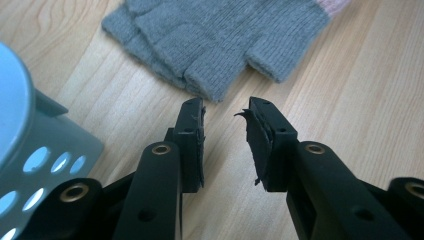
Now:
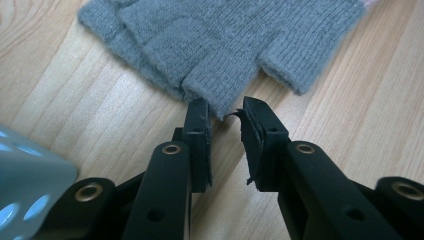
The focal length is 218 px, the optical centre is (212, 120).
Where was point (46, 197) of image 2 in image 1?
[84, 157]
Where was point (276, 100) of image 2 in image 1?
[263, 90]
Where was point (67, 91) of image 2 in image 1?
[93, 83]
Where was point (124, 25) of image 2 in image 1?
[138, 30]
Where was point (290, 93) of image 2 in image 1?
[273, 83]
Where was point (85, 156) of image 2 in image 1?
[108, 134]
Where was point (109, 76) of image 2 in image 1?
[127, 71]
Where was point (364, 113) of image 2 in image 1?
[336, 100]
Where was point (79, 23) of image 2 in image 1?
[102, 30]
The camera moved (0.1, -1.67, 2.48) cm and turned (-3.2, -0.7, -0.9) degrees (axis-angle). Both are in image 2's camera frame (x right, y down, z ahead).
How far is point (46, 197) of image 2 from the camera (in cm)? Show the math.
Match in image 1: (84, 157)
Lens distortion: small
With the camera's turn undone = (84, 157) rotated by (3.2, 0.7, 0.9) degrees = (88, 142)
Shift in y = 142 − 197 = -55 px
Pixels from centre = 142 − 120 = 22 px
Depth = (focal length × move down − pixels from centre × move ahead) ÷ shift = (218 × (-1.67) − 22 × 2.48) ÷ (-55) = (-364.06 − 54.56) ÷ (-55) = -418.62 ÷ (-55) = 7.6 cm
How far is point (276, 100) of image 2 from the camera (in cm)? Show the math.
Match in image 1: (263, 90)
Lens distortion: small
With the camera's turn undone = (263, 90) rotated by (3.2, 0.7, 0.9) degrees = (267, 78)
Shift in y = 78 − 100 = -22 px
Pixels from centre = 78 − 120 = -42 px
Depth = (focal length × move down − pixels from centre × move ahead) ÷ shift = (218 × (-1.67) − (-42) × 2.48) ÷ (-22) = (-364.06 − (-104.16)) ÷ (-22) = -259.9 ÷ (-22) = 11.8 cm
